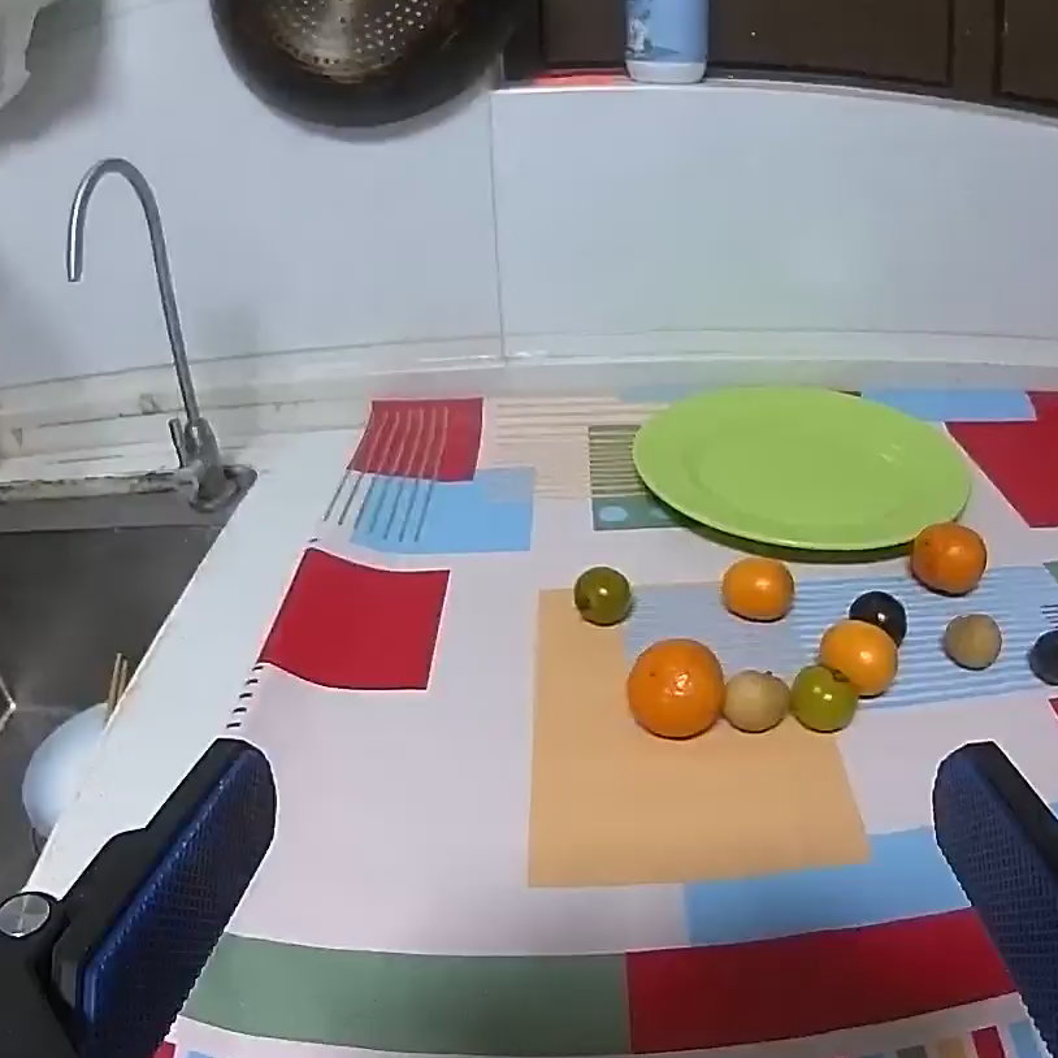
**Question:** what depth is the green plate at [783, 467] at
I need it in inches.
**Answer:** It's roughly 20.4 in from the lens.

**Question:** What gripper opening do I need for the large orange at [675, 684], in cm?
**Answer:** Around 3.9 cm, I'd say.

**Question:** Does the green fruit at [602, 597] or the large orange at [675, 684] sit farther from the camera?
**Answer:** It would be the green fruit.

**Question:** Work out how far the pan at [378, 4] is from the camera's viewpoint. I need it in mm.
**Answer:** The camera is 420 mm from the pan at [378, 4].

